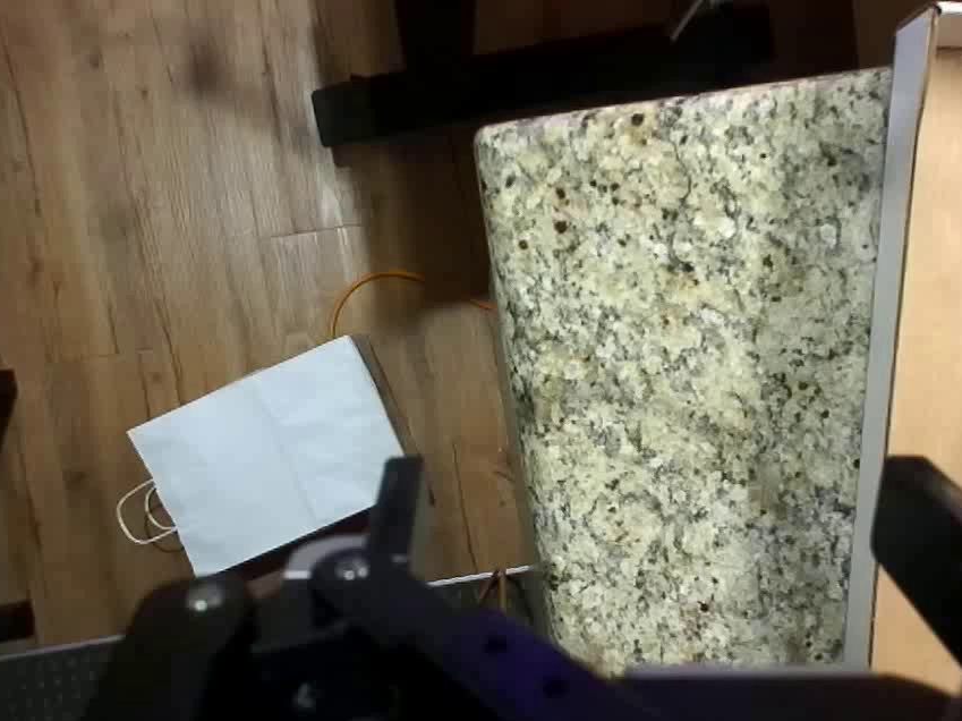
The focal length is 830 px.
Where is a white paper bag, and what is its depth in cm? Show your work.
Pixel: (271, 454)
Endpoints: (162, 505), (391, 411)
Size in the image = √((391 - 162)² + (505 - 411)²) = 248 px
Physical size ≈ 35.6 cm
Depth = focal length × physical size / size in the image = 830 × 35.6 / 248 = 119.1 cm
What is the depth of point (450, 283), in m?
1.320
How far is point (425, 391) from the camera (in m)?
1.332
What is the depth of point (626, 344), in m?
0.446
